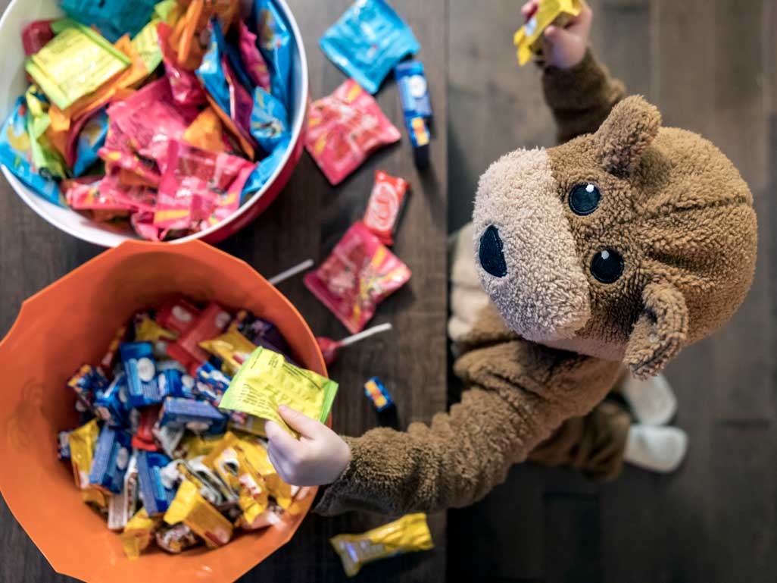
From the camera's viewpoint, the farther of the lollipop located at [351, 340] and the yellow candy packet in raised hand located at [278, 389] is the lollipop.
